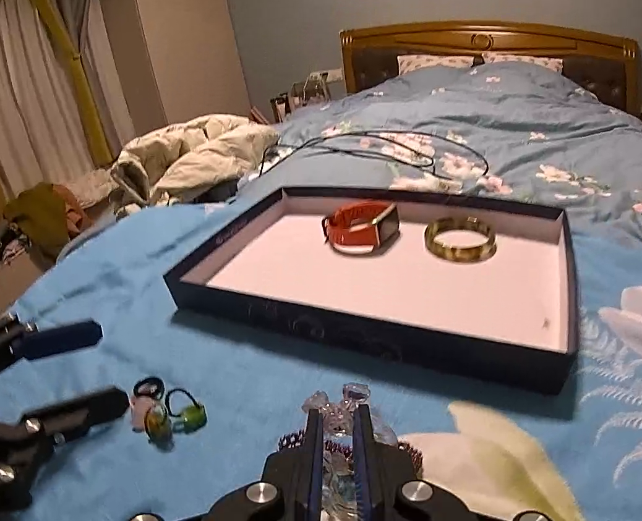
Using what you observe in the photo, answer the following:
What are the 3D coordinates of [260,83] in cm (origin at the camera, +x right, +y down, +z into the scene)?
(-48.5, -145.0, 281.3)

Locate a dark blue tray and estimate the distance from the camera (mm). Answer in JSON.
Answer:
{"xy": [383, 332], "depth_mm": 206}

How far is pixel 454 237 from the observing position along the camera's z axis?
0.323 meters

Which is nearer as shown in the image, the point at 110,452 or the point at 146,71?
the point at 110,452

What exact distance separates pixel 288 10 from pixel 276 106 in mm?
793

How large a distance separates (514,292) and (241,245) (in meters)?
0.256

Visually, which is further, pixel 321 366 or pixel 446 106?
pixel 446 106

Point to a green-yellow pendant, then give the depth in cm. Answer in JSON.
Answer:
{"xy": [166, 419], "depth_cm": 19.2}

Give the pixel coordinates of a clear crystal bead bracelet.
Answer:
(342,459)

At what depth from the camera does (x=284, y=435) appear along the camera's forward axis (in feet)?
0.602

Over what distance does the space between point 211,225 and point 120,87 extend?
8.772ft

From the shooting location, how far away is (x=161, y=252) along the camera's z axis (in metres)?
0.411

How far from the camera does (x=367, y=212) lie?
370mm

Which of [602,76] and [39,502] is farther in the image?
[602,76]

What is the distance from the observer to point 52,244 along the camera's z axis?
5.526 ft

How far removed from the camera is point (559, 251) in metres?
0.276

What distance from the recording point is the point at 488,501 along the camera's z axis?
0.422ft

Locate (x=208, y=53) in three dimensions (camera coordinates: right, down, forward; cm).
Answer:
(-84.1, -160.4, 249.3)

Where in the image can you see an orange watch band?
(361, 227)

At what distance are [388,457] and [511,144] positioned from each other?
1046mm

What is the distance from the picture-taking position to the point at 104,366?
25.9 centimetres

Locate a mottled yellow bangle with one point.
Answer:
(460, 240)
